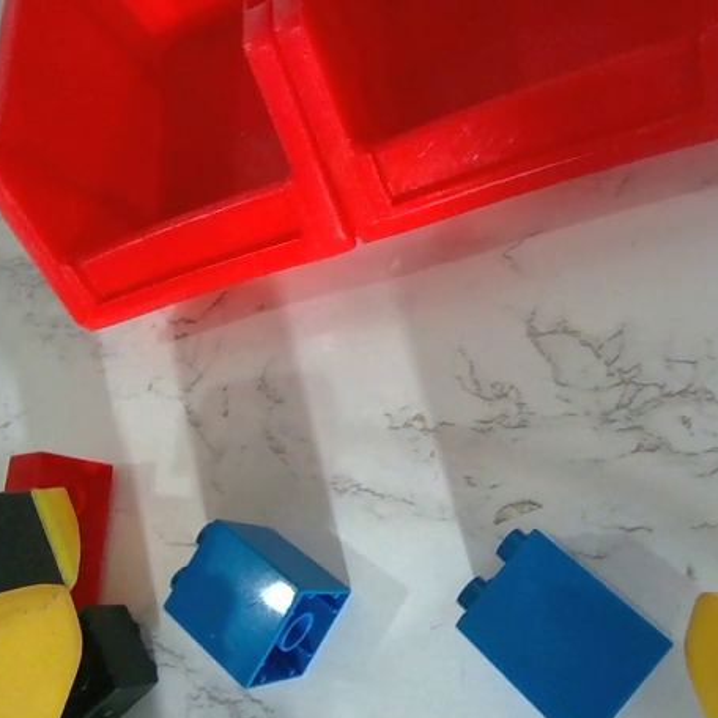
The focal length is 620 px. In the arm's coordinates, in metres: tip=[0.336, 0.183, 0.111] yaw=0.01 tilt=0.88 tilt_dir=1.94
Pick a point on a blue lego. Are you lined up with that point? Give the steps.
Blue lego: at (553, 629)
Where the gripper would land if lowered vertically: (491, 622)
Error right in the image: about 0.015 m
Error up in the image: about -0.002 m
Image right, in the arm's axes = (cos(yaw), sin(yaw)) = (cos(0.01), sin(0.01)) = (1.000, 0.010)
Image up, in the arm's axes = (-sin(yaw), cos(yaw)) = (-0.010, 1.000)
Move = error right * image right + error up * image up = 0.015 * (1.000, 0.010) + (-0.002) * (-0.010, 1.000) = (0.015, -0.002) m
Target = tip + move = (0.336, 0.183) + (0.015, -0.002) = (0.351, 0.181) m
Length of the move = sqrt(0.015^2 + (-0.002)^2) = 0.015 m
Lined up (within 0.02 m)? 0.015 < 0.02, so yes
